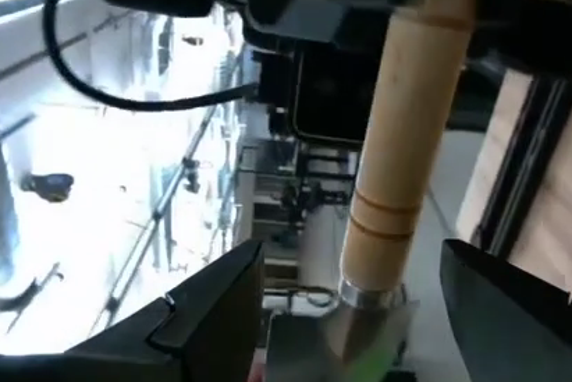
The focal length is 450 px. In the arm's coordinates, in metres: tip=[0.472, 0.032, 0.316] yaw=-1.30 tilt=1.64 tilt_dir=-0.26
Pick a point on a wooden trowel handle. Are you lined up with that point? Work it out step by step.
Wooden trowel handle: at (429, 27)
Spot straight below the gripper: (364, 262)
Offset right in the image ≈ 0.047 m
Offset up in the image ≈ -0.030 m (measured parallel to the ground, though from here the point appears above the landing spot)
Image right, in the arm's axes = (cos(yaw), sin(yaw)) = (cos(-1.30), sin(-1.30)) = (0.267, -0.964)
Image up, in the arm's axes = (-sin(yaw), cos(yaw)) = (0.964, 0.267)
Move = offset right × image right + offset up × image up = 0.047 × (0.267, -0.964) + (-0.030) × (0.964, 0.267) = (-0.016, -0.053) m
Goal = tip + move = (0.472, 0.032) + (-0.016, -0.053) = (0.456, -0.021) m
Distance to move = √((-0.016)² + (-0.053)²) = 0.055 m
Lined up (within 0.02 m)? 0.055 ≥ 0.02, so no
